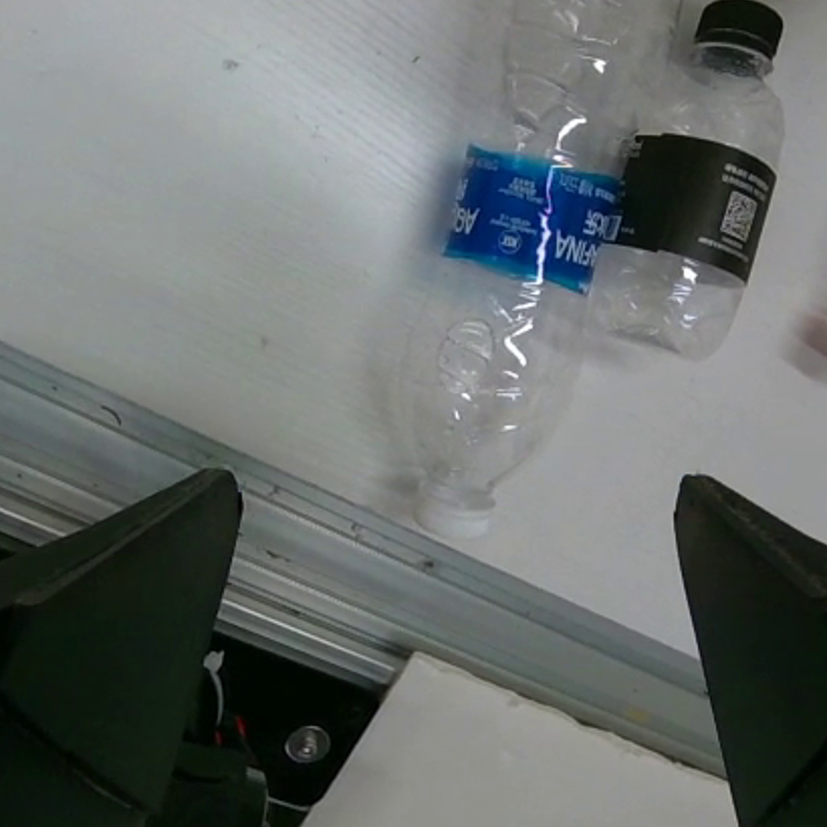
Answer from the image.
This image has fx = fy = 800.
Operator: Answer left or right: which side of the black label near (x=694, y=196) is the hand on in the photo?
Robot: left
Operator: Say the gripper slides left. Does it end up farther from the bottle near (x=672, y=273)? Write 1 for yes and 0 for no.
Robot: 1
Operator: Looking at the image, are the gripper's fingertips to the left or to the right of the white QR code near (x=741, y=212)?
Robot: left
